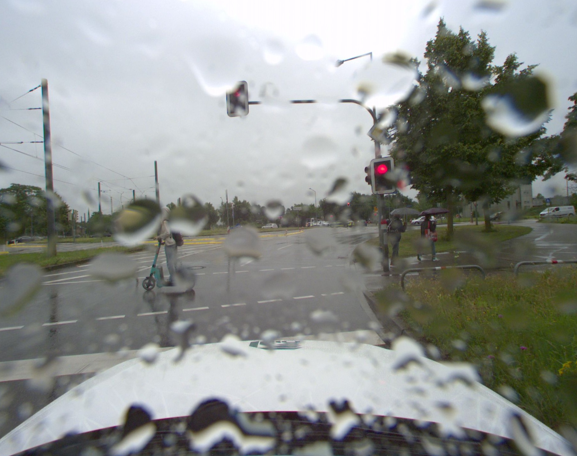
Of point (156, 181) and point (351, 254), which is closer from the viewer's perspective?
point (351, 254)

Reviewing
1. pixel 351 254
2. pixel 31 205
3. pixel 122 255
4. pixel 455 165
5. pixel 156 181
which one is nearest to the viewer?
pixel 351 254

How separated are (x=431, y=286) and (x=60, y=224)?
8635 centimetres

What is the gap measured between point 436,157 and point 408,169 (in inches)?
90.7

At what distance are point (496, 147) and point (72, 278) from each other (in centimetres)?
1720

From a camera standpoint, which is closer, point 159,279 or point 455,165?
point 159,279

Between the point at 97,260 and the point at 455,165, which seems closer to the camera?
the point at 97,260

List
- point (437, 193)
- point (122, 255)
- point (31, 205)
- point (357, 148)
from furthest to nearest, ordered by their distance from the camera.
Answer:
point (31, 205), point (437, 193), point (122, 255), point (357, 148)

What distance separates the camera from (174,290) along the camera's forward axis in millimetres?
6864

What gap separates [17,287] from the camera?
24.7ft

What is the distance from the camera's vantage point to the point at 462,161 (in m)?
15.0

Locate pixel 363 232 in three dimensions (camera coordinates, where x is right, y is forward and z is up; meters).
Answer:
(2.15, 9.21, -0.13)

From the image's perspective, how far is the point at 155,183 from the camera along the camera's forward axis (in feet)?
113

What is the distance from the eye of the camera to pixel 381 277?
8.17 metres

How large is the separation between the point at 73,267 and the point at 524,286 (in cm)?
1314

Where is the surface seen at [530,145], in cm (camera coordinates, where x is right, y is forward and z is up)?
(1652, 2228, 560)

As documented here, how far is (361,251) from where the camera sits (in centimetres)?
1361

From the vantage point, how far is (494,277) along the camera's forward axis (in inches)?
234

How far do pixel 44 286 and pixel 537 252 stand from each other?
15.3 metres

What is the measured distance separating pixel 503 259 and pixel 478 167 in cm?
718

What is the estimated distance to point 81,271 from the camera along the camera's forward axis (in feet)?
32.8

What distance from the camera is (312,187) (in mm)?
45937

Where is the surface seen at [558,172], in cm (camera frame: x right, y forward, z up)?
(3119, 3801, 636)
